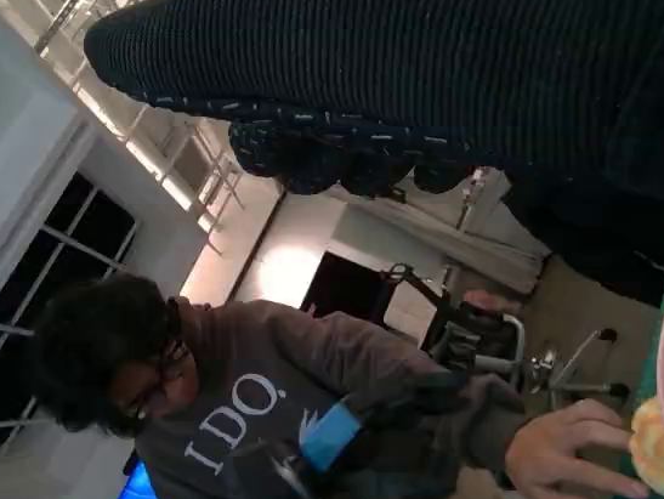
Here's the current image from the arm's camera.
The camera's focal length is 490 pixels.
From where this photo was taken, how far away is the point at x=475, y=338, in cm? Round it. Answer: ~248 centimetres.
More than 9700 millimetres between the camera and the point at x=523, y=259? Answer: No.
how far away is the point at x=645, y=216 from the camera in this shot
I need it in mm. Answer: ~1280 millimetres.
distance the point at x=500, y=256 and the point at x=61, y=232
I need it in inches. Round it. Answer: ~132 inches.
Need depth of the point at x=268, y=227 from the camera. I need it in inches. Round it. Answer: ~190 inches.
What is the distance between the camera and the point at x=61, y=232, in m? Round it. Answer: ~2.82 metres.
